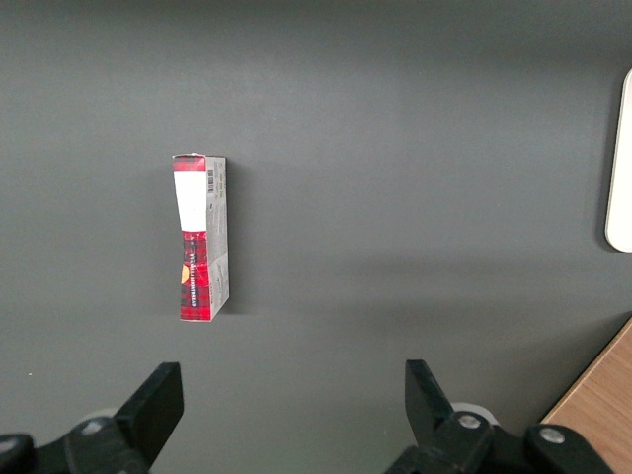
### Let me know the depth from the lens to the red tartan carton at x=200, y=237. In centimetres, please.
It's roughly 45.4 centimetres from the lens.

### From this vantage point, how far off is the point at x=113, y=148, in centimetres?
Roughly 51.3 centimetres.

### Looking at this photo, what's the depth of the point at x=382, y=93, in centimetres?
50.1 centimetres or so.

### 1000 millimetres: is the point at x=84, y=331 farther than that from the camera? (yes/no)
no

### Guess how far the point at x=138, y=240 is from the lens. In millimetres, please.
Roughly 540 millimetres from the viewpoint.

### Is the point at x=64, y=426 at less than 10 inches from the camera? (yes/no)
no

